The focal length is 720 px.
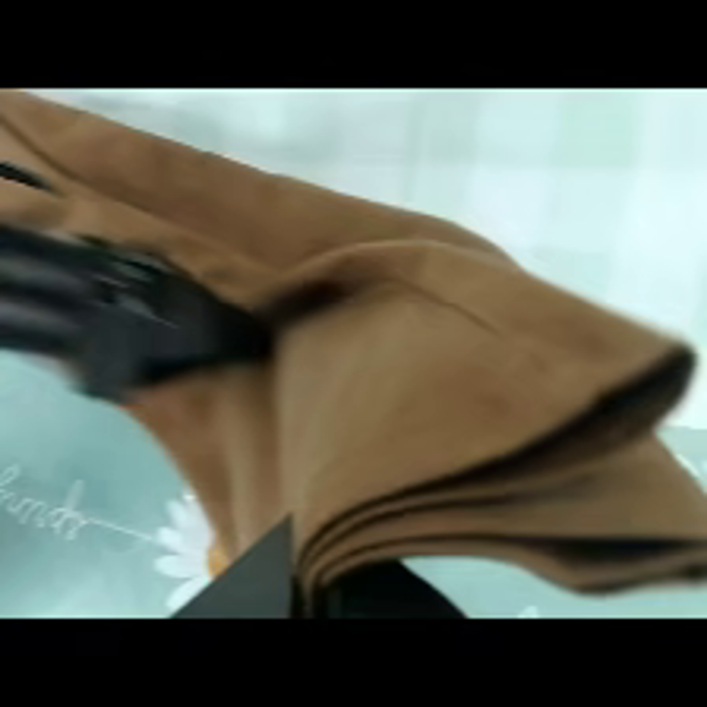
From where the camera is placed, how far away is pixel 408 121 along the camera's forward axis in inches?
15.95

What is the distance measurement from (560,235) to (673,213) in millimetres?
52

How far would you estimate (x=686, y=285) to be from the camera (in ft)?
1.149

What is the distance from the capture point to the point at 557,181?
37.3cm

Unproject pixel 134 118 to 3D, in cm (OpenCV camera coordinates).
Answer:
(-11.6, -18.4, 48.5)

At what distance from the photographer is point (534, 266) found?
0.379 metres

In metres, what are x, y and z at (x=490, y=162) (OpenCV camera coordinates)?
(0.098, -0.123, 0.387)

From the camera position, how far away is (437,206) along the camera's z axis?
1.313 feet

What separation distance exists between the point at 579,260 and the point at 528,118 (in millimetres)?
79

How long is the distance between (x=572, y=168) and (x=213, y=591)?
316 mm

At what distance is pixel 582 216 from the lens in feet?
1.209

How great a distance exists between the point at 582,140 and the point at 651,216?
0.171ft

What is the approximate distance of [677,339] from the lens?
35.2 cm

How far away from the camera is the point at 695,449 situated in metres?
0.352

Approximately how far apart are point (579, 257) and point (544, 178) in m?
0.045

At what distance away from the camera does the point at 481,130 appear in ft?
1.274

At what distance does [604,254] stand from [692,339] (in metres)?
0.059

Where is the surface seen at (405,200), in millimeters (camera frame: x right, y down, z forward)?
(55, -108, 407)
